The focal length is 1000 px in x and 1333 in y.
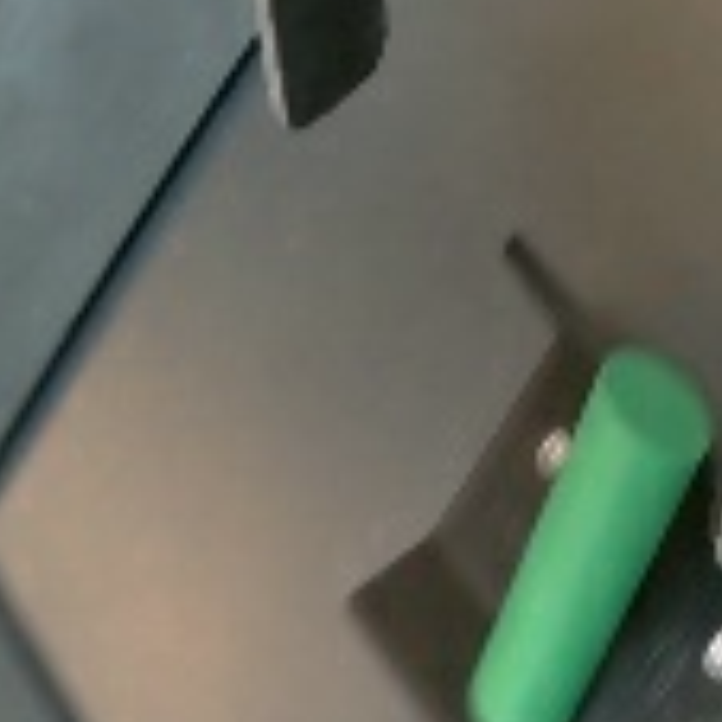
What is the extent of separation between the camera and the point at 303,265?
405 millimetres

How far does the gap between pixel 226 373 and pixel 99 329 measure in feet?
0.22

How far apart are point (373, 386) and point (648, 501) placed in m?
0.15

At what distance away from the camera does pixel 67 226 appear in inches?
17.02

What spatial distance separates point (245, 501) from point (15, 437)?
0.12 m

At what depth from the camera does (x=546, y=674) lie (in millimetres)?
285

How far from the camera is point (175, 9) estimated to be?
421 mm

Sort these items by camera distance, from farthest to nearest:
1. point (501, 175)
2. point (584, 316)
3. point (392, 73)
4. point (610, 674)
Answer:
point (392, 73), point (501, 175), point (610, 674), point (584, 316)

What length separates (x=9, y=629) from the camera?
1.430 ft

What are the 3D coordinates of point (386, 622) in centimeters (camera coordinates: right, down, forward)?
(0.9, 6.5, 32.6)

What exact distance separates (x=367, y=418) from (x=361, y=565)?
4.2cm

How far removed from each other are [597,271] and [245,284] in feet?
0.47

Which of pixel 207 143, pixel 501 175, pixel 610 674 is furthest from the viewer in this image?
pixel 207 143

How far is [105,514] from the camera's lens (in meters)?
0.42

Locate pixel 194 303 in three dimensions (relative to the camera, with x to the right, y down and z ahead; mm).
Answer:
(-67, -17, 424)

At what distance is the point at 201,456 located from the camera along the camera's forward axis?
40.9 centimetres

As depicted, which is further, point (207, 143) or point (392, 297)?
point (207, 143)

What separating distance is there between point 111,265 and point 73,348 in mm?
32

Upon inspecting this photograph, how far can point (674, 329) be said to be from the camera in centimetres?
33.6

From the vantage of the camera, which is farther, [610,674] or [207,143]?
[207,143]

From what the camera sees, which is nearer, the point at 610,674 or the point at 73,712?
the point at 610,674

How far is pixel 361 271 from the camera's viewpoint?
0.39 meters

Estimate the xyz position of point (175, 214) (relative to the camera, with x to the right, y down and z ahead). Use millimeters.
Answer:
(-77, -46, 437)
